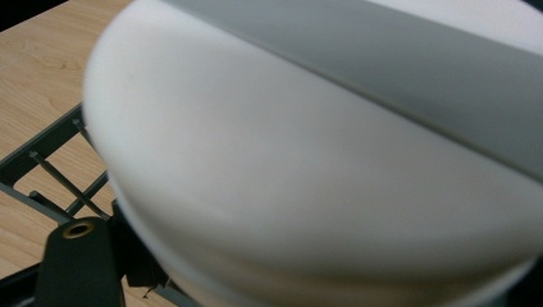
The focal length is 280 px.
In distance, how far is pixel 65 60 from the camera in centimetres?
32.5

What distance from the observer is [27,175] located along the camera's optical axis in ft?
0.737

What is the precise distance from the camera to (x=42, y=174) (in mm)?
225

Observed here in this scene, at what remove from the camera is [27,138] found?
24.9 cm

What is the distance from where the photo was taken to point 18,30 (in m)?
0.371

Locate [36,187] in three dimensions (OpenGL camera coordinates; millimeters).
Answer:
(-185, -27, -217)

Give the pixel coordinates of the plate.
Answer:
[307,178]

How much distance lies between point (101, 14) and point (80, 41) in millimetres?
72

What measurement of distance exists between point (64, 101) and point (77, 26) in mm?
163

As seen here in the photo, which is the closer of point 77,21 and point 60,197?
point 60,197

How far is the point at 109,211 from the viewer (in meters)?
0.204

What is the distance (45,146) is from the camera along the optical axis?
0.376 ft

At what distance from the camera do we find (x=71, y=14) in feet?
1.302

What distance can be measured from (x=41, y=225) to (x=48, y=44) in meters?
0.269

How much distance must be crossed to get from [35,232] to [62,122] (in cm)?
12.9

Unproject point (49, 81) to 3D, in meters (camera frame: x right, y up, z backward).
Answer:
(-0.242, 0.079, -0.301)

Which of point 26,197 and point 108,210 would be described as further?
point 108,210
